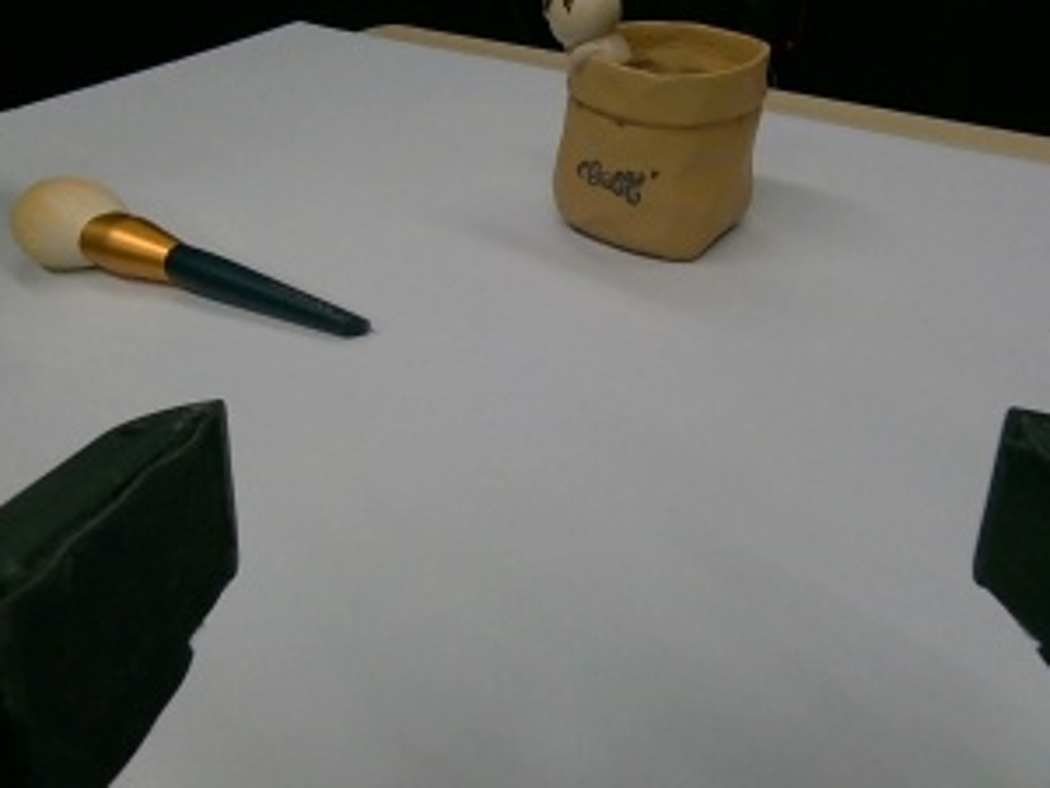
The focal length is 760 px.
**the pot, width**
0.076 m

**Camera distance of the pot?**
0.286 m

**Camera-to-brush range?**
0.316 m

